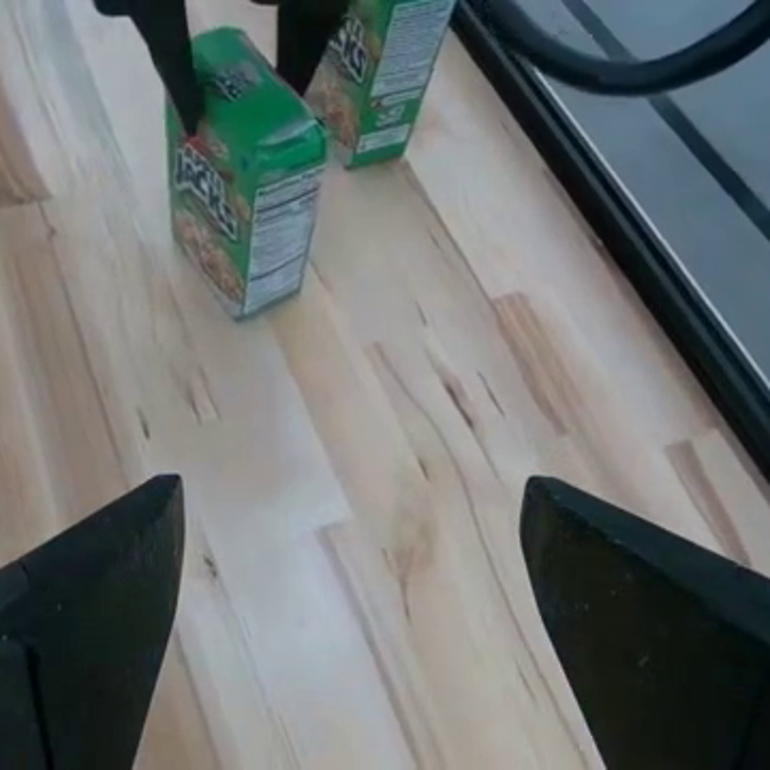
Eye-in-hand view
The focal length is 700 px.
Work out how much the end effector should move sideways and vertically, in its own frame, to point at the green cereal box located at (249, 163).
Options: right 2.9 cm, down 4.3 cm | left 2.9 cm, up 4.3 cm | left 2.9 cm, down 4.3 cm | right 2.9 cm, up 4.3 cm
left 2.9 cm, up 4.3 cm
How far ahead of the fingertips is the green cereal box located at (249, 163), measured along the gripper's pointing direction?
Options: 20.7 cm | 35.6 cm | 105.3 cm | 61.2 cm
20.7 cm
